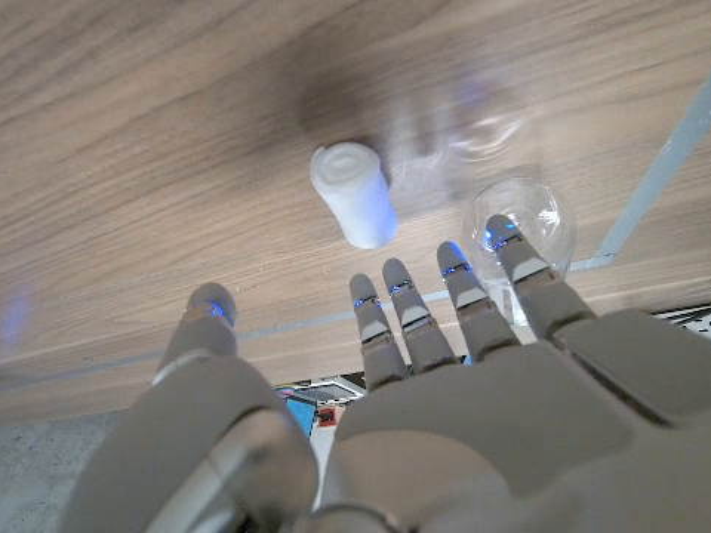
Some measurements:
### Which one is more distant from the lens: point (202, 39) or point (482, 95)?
point (482, 95)

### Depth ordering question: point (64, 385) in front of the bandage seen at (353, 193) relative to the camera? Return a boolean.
False

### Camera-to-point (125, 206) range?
Close to 19.9 centimetres.

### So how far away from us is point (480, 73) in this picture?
Estimated at 14.8 centimetres.

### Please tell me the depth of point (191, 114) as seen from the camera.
15.4 centimetres from the camera.

